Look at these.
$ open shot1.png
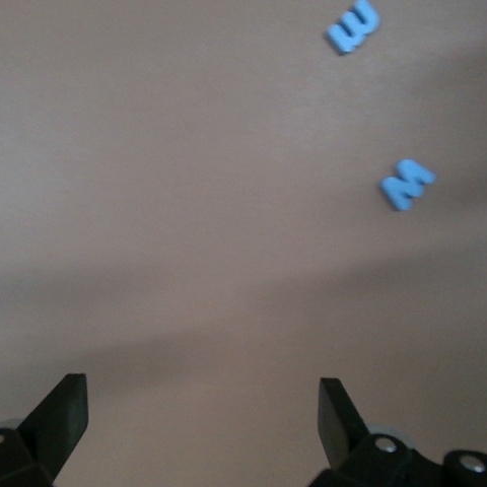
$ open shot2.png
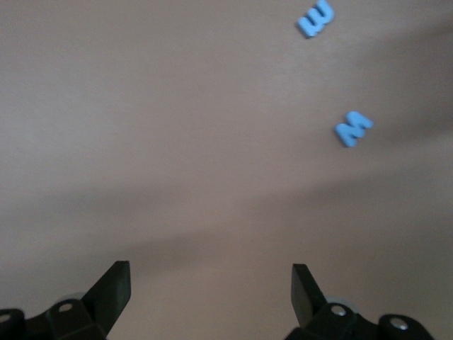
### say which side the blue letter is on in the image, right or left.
right

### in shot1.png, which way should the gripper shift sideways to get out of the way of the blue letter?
left

